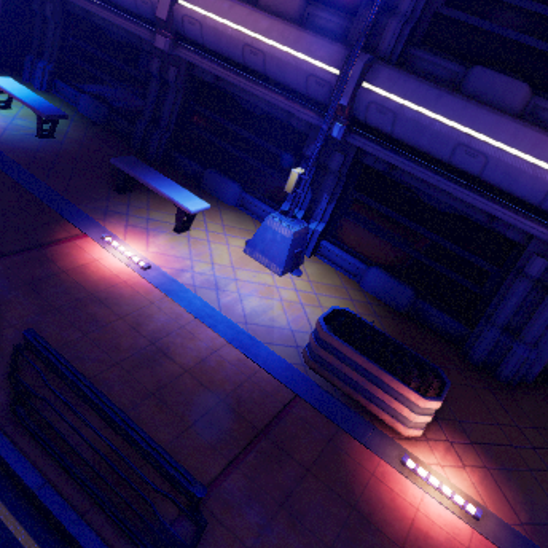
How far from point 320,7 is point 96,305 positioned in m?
7.73

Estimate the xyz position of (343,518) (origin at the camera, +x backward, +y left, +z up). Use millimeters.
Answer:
(-6678, -849, -2952)

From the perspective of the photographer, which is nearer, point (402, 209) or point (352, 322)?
point (352, 322)

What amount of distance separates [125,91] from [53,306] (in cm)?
862

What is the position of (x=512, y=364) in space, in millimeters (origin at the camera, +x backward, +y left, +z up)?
(-10309, -4669, -1698)

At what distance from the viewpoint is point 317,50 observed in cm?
973

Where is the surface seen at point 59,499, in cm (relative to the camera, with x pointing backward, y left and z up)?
(-563, 224, -231)

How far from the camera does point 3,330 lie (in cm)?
716

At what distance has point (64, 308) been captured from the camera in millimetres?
7915

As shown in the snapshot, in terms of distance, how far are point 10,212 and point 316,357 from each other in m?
6.22

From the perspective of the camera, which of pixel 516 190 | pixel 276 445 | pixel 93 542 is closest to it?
pixel 93 542

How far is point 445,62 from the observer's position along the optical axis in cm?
952

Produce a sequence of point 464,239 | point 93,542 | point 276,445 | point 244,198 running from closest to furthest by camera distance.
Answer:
point 93,542 < point 276,445 < point 464,239 < point 244,198

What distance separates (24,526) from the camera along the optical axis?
5494mm

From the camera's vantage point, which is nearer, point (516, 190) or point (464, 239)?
point (516, 190)

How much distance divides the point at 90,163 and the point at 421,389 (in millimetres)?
9133

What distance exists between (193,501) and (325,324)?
14.0 feet

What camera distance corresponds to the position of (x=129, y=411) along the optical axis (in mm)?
6820

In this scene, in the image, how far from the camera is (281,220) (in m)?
10.8

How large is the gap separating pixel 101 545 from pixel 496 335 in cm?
802

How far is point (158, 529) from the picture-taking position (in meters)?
5.75

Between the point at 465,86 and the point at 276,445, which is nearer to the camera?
the point at 276,445

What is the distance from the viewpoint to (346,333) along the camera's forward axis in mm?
8636
